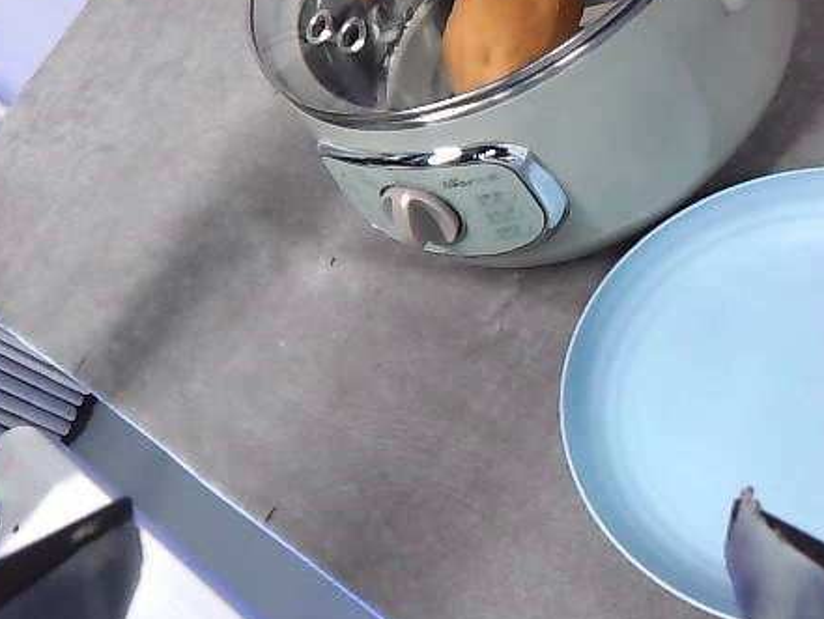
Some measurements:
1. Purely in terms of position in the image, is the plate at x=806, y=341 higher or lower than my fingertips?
In the image, the plate at x=806, y=341 appears higher than the fingertips.
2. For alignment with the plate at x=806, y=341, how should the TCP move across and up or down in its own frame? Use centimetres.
It's 16.0 centimetres to the right and 5.3 centimetres down in the gripper's frame.
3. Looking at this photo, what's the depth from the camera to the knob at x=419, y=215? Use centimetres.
The depth is 38.1 centimetres.
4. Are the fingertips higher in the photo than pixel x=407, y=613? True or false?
True.
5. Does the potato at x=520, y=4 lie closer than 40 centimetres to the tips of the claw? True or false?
true
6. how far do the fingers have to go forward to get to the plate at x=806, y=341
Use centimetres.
22.7 centimetres ahead.
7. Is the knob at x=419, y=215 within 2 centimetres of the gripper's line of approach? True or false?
true
